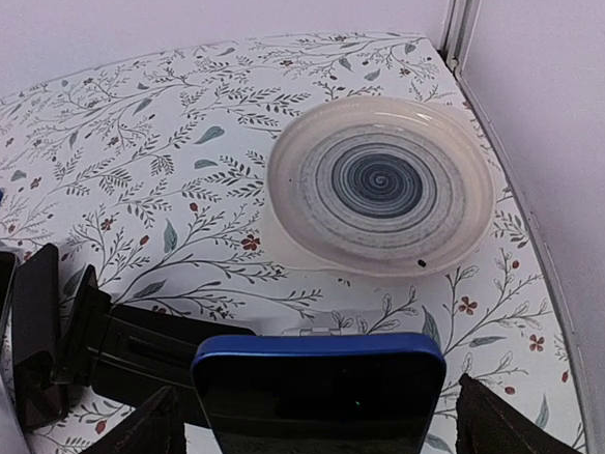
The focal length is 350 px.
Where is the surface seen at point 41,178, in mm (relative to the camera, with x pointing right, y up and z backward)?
(-296, 54, -324)

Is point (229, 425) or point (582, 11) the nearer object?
point (229, 425)

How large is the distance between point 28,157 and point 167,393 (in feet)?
1.394

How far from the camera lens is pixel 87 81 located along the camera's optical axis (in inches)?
16.77

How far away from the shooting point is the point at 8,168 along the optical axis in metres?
0.342

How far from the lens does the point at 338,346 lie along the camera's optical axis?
8.6cm

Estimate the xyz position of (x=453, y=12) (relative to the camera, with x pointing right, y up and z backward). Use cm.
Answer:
(20.3, 29.2, -39.0)

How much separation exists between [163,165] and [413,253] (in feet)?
0.781

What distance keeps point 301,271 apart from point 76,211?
0.228m

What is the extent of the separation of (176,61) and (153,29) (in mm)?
67

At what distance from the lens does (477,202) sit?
259 millimetres

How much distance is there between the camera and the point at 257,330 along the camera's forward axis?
0.230 m

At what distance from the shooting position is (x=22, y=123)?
1.284 ft

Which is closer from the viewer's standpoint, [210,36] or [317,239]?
[317,239]

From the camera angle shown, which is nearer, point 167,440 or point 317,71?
point 167,440

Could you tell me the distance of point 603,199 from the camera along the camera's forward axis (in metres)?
0.213

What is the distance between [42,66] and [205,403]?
602 mm

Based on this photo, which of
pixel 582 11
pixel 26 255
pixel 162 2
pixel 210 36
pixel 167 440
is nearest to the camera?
pixel 167 440

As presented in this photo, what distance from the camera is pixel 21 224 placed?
292mm

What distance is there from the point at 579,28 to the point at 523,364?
278mm

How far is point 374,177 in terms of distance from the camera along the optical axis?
280mm

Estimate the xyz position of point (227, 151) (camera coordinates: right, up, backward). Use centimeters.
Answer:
(-7.0, 7.0, -32.0)

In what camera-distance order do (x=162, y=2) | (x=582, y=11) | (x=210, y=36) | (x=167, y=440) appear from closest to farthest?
(x=167, y=440) < (x=582, y=11) < (x=162, y=2) < (x=210, y=36)
